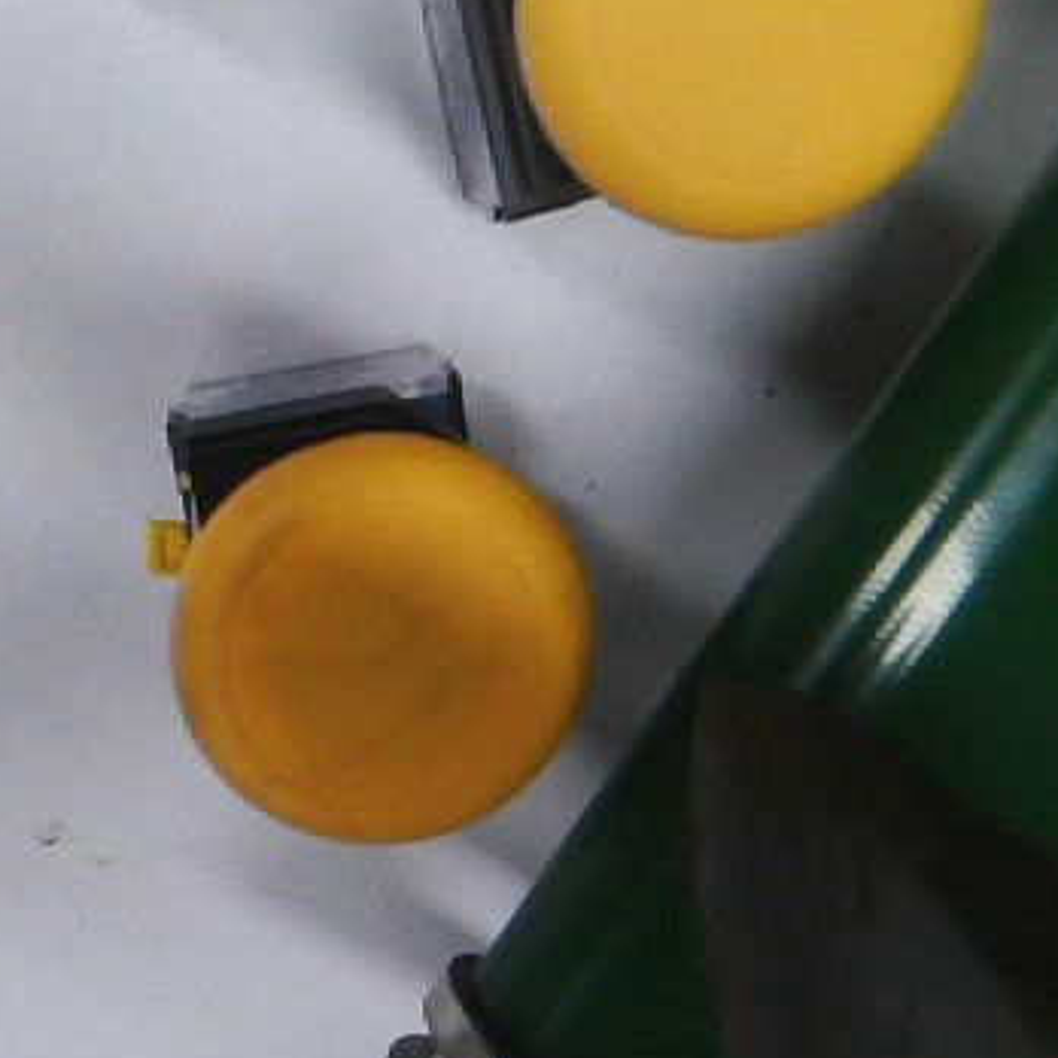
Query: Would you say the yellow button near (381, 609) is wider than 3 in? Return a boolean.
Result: false
